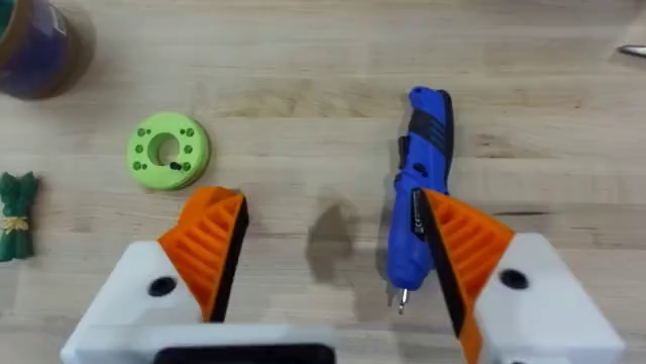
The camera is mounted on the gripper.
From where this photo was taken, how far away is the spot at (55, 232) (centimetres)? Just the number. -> 43
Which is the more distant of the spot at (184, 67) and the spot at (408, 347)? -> spot at (184, 67)
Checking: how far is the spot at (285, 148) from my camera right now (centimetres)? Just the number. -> 42
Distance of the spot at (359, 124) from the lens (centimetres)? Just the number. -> 41
